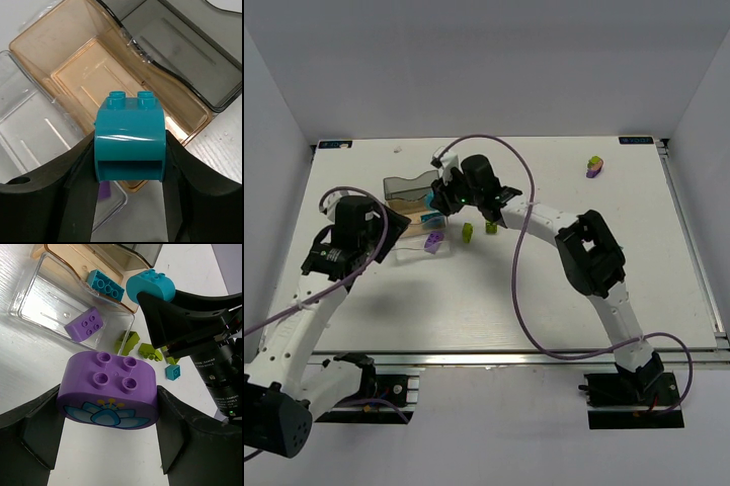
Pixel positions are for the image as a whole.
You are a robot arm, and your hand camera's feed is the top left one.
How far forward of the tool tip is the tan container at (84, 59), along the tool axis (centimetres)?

About 13.1 cm, forward only.

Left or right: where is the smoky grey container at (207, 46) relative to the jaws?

Right, as far as I can tell.

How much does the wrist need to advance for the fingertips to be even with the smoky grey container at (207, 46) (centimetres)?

Around 13.6 cm to go.

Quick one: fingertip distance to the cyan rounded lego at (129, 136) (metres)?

The fingertips are 0.031 m from the cyan rounded lego at (129, 136).

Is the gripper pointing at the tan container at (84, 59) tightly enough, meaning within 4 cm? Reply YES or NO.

NO.

